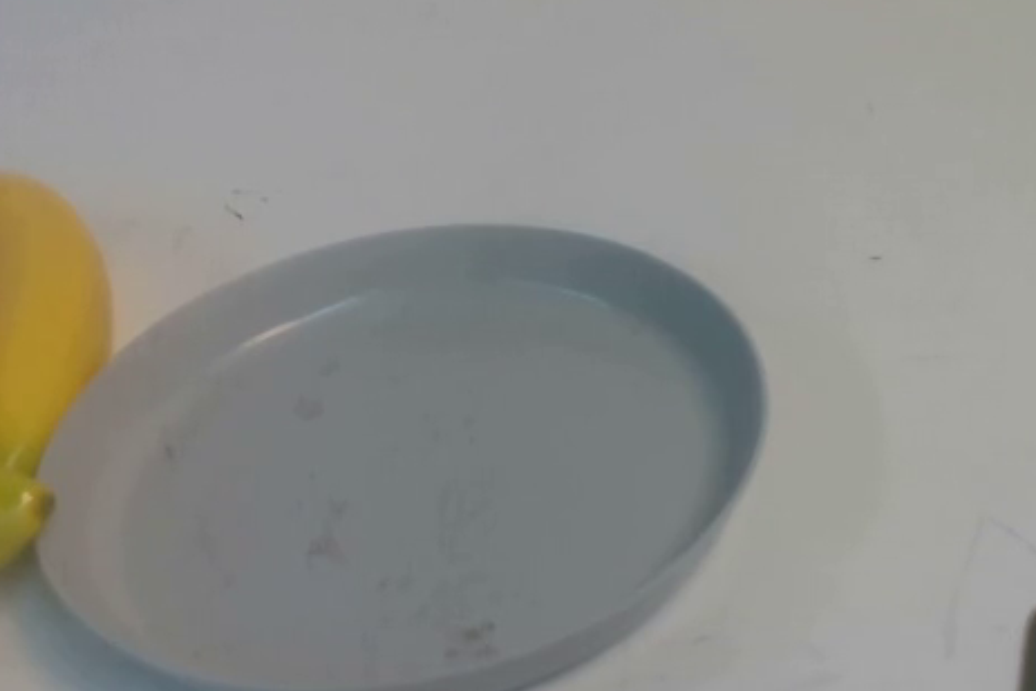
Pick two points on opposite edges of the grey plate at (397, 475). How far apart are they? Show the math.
True span ≈ 18.5 cm
Edges: (43, 536), (764, 409)
Span in pixels = √((764 − 43)² + (536 − 409)²) = 732 px
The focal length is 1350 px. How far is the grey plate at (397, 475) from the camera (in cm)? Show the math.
Distance from the camera = focal length × true span ÷ span in pixels = 1350 × 18.5 ÷ 732 = 34.1 cm
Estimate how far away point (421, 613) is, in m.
0.320
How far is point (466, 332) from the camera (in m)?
0.409
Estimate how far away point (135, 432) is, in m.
0.372
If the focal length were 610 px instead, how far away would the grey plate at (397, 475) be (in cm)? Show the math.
Distance from the camera = focal length × true span ÷ span in pixels = 610 × 18.5 ÷ 732 = 15.4 cm
